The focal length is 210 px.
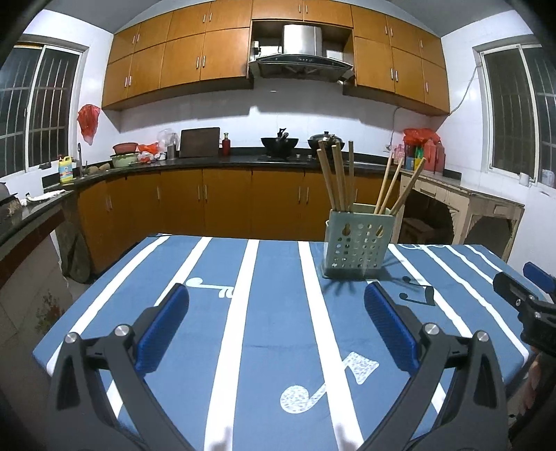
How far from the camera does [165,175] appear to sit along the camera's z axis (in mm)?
1524

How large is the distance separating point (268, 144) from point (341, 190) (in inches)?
58.75

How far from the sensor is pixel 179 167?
1508 mm

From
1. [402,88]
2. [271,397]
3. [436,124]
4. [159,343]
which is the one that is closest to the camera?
[159,343]

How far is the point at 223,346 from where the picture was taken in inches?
10.02

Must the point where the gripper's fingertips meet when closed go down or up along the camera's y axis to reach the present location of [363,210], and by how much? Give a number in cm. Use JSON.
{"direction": "up", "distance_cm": 6.8}

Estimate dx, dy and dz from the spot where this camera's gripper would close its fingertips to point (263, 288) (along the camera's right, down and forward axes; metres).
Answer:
(-0.026, 0.082, 0.259)

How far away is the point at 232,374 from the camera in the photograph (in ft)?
0.700

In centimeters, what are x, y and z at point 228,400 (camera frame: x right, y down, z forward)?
(-5.5, 19.8, 17.6)

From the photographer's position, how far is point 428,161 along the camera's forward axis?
1.638 m

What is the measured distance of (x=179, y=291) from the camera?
10.5 centimetres

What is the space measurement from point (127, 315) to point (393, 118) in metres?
2.568

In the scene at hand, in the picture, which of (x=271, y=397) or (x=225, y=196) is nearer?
(x=271, y=397)

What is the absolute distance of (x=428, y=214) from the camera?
1.568 m

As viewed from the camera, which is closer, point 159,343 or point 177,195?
point 159,343

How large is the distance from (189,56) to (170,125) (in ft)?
2.648

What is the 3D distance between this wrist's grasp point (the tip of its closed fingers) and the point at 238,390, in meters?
0.175

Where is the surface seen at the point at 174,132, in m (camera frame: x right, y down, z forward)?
(-1.097, -1.003, 1.938)

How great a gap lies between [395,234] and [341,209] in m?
1.513

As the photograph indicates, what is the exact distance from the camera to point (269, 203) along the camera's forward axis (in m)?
1.616

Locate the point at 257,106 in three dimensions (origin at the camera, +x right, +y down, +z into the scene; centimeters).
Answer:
(-19.5, -118.7, 186.7)

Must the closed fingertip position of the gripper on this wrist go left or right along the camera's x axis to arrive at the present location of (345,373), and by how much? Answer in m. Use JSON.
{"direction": "right", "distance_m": 0.088}

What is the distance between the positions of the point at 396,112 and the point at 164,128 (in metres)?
2.549

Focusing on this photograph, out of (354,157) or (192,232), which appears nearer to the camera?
(192,232)

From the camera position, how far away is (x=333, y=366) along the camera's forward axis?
8.93 inches

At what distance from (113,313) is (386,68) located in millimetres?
2311

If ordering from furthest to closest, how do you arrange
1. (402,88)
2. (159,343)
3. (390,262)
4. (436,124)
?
(436,124) → (402,88) → (390,262) → (159,343)
